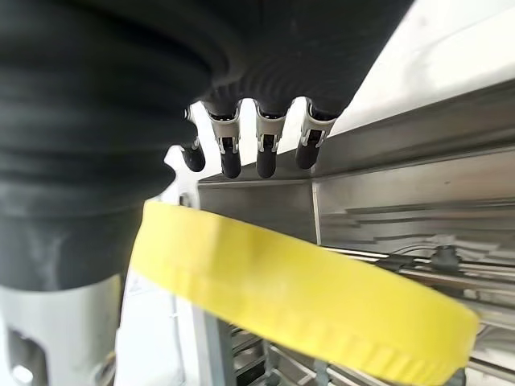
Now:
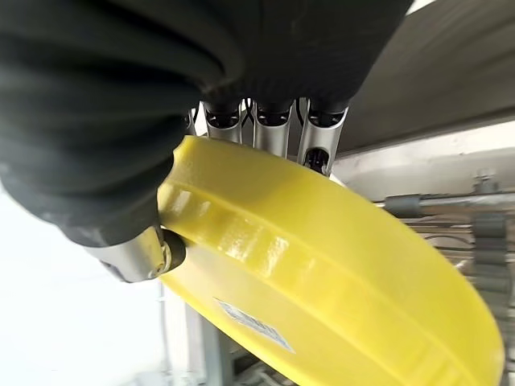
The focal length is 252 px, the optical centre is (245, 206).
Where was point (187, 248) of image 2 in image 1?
hidden
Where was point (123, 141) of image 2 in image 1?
on the gripper
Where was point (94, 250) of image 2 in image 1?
on the gripper
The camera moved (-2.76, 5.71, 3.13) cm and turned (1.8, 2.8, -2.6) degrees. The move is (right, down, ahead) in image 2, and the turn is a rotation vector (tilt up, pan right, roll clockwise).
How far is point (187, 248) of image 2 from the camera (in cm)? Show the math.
Match in image 1: hidden, so can't triangulate
Depth by eye: about 12.8 cm
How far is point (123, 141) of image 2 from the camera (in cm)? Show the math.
Match in image 1: it moves with the camera, so can't triangulate
Depth by eye: about 5.1 cm
